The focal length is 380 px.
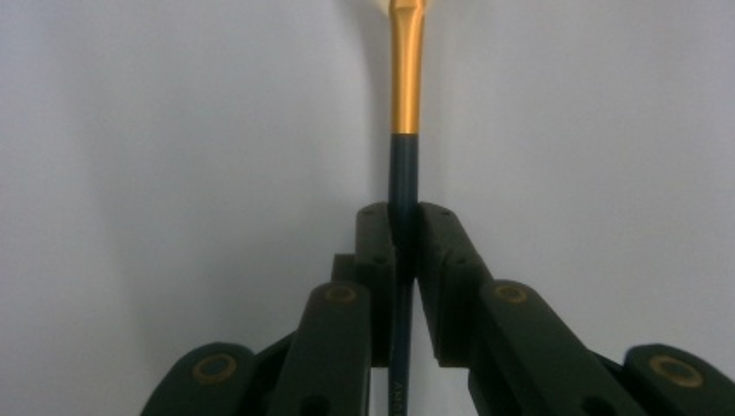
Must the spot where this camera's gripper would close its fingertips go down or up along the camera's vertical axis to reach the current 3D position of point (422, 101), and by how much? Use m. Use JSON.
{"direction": "up", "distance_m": 0.041}

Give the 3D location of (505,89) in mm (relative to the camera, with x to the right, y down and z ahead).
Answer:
(45, -39, 122)

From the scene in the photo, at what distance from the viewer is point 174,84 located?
0.12m

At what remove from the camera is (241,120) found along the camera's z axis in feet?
0.39

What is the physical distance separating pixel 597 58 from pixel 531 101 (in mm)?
26

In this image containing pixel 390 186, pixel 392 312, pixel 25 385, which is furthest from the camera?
pixel 25 385

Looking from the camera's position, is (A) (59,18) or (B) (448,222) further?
(A) (59,18)

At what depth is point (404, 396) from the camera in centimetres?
10.9

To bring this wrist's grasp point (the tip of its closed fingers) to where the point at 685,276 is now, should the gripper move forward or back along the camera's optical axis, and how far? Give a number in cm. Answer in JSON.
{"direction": "forward", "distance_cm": 2.0}

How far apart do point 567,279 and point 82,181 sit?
163 mm

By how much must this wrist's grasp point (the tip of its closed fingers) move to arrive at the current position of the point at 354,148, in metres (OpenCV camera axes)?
(-0.013, -0.026, 0.009)

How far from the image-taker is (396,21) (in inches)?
3.61

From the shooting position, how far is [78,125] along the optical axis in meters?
0.12

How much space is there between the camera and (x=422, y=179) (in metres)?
0.12

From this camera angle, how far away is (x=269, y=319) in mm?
125

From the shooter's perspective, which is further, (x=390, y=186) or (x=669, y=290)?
(x=669, y=290)

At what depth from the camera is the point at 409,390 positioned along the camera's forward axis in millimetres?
117

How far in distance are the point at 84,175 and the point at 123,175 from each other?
12 mm

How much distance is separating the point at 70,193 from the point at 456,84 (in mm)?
127

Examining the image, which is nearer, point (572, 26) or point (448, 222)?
point (448, 222)

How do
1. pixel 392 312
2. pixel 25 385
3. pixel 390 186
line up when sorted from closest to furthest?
pixel 392 312, pixel 390 186, pixel 25 385

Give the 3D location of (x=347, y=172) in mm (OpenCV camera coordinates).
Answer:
(-6, -11, 122)

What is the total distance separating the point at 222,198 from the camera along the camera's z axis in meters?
0.12

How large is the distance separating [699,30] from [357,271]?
0.14m

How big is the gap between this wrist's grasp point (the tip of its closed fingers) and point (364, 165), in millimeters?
24

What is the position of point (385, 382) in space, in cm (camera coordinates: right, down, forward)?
(0.6, 5.3, 11.4)

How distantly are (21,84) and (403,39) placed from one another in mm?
116
